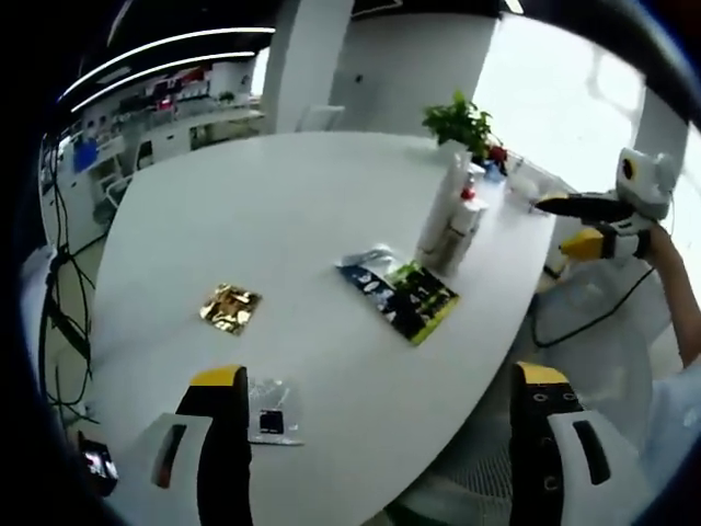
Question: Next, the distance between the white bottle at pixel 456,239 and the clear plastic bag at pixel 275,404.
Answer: 29.8 centimeters.

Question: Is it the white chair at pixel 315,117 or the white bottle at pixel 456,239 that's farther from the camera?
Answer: The white chair.

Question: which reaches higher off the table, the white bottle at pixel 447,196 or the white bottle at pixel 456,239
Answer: The white bottle at pixel 447,196.

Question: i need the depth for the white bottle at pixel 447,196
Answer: 27.7 centimeters.

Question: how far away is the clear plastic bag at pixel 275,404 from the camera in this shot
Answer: 17.4 centimeters.

